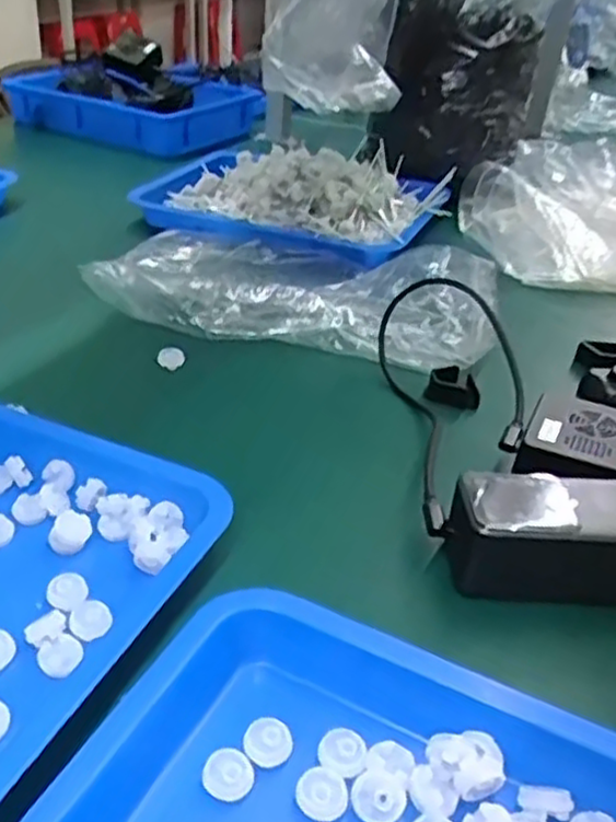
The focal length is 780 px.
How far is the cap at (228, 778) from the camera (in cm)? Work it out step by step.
Edges: (227, 747), (227, 803)
True span: about 2.3 cm
Span in pixels = 803 - 747 = 56 px
Distance = focal length * true span / span in pixels = 780 * 2.3 / 56 = 32.0 cm
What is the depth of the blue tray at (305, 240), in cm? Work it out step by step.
Edges: (146, 182), (425, 230)
True span: about 32.9 cm
Span in pixels = sqrt((425 - 146)^2 + (230 - 182)^2) = 283 px
Distance = focal length * true span / span in pixels = 780 * 32.9 / 283 = 90.7 cm
